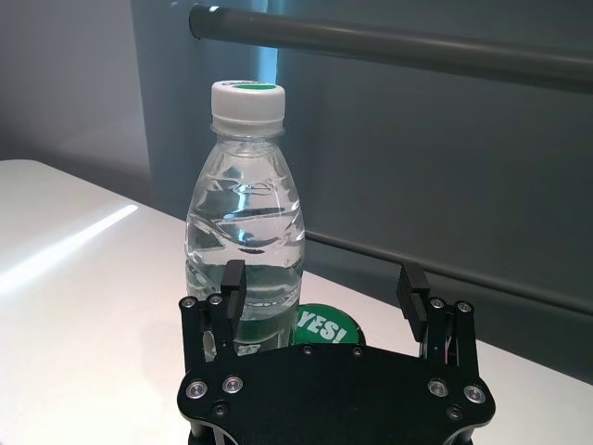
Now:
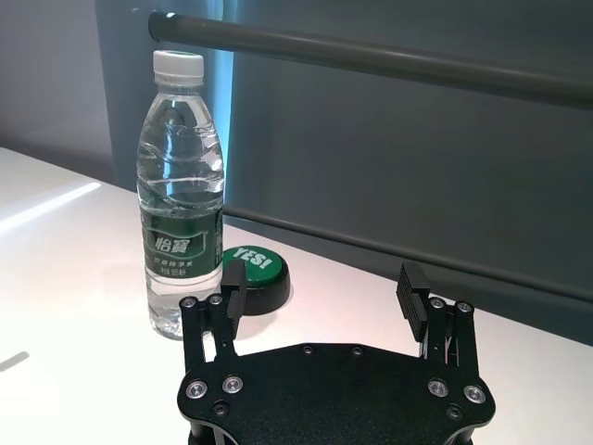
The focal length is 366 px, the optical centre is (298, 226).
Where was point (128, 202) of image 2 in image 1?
[166, 228]
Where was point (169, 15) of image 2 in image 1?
[212, 8]
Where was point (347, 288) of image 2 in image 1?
hidden
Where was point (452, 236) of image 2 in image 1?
[525, 253]
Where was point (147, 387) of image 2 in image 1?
out of view
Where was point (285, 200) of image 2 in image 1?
[333, 208]
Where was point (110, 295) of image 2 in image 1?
[150, 367]
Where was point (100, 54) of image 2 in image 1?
[136, 58]
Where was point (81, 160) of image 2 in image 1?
[117, 174]
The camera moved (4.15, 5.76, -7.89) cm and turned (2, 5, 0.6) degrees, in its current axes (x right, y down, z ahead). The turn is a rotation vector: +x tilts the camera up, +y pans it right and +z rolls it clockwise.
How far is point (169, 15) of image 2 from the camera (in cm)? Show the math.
Same point in image 1: (212, 8)
Lens distortion: small
Without the rotation = (212, 8) rotated by (-2, -5, -0.6) degrees = (177, 21)
Shift in x = 177 - 169 = 8 px, too small to triangulate
Depth by eye ≈ 63.5 cm
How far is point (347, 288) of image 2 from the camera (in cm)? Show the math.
Same point in image 1: hidden, so can't triangulate
Depth by eye ≈ 41.5 cm
